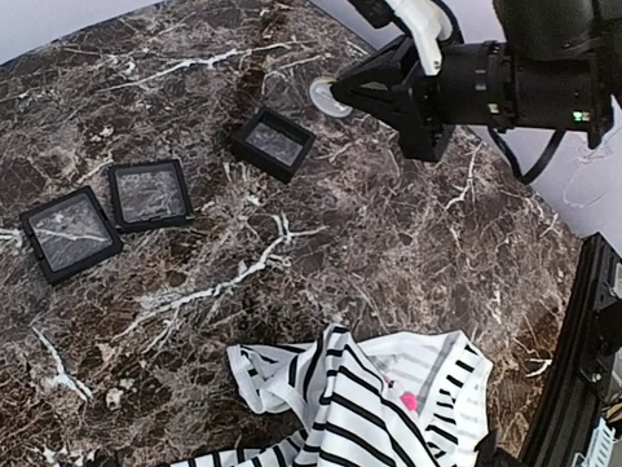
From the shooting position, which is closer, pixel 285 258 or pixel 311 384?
pixel 311 384

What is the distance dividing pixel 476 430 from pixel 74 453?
0.35 meters

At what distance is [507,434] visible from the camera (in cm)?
39.6

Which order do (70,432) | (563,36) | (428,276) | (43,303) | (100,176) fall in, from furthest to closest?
1. (428,276)
2. (100,176)
3. (43,303)
4. (70,432)
5. (563,36)

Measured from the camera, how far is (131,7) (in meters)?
0.51

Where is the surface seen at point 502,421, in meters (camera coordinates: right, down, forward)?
(0.200, 0.190, 0.401)

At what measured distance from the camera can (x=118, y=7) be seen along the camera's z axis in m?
0.49

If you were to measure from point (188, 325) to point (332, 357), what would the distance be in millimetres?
122

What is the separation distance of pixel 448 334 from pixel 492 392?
0.08m

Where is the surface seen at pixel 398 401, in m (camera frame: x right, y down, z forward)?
(0.064, 0.119, 0.298)

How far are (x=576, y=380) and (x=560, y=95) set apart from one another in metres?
0.41

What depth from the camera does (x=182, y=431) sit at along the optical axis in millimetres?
293

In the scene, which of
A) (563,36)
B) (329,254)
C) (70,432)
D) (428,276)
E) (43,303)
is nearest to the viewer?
(563,36)

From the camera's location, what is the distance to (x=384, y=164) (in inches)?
20.68

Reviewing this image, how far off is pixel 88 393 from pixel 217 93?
0.35 m

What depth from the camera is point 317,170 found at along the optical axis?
0.48 metres

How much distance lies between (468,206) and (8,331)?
1.718 feet

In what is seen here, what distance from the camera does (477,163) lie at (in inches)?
24.11

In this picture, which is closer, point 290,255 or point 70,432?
point 70,432

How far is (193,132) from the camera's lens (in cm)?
44.1

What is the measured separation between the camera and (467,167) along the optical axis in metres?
0.59

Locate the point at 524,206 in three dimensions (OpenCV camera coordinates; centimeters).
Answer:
(31.7, -4.2, 60.8)

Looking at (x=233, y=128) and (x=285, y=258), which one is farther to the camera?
(x=233, y=128)
